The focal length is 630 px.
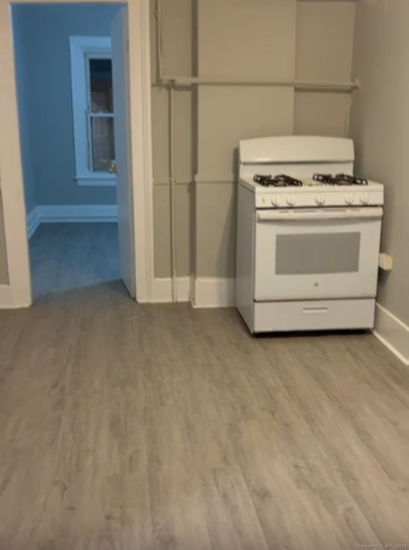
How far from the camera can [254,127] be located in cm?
402

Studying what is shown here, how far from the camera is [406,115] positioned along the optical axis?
334 centimetres

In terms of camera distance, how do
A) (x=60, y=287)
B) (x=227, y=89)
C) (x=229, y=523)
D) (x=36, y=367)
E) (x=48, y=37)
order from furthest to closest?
(x=48, y=37), (x=60, y=287), (x=227, y=89), (x=36, y=367), (x=229, y=523)

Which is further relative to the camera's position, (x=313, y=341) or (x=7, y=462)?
(x=313, y=341)

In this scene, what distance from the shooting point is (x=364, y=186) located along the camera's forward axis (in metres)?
3.52

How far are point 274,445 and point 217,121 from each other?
2.20 meters

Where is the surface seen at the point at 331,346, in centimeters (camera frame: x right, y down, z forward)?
(73, 41, 359)

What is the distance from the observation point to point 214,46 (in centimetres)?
387

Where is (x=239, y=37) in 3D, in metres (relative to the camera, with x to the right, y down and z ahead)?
(0.22, -1.47, 3.88)

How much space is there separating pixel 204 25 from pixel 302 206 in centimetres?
131

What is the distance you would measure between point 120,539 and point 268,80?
291cm

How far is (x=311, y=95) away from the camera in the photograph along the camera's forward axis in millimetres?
4164

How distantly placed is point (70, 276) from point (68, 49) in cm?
314

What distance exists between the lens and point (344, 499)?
2.22m

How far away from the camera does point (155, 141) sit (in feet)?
13.5

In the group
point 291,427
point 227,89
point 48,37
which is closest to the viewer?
point 291,427

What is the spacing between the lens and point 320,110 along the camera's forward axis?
420cm

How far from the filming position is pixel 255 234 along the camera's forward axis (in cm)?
352

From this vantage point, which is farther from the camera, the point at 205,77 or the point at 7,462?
the point at 205,77

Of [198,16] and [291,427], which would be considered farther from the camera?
[198,16]

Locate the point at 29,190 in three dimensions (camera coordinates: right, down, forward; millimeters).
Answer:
(-1912, -931, 6852)

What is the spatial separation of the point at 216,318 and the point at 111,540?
218cm

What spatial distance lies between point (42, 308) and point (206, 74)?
1894 millimetres
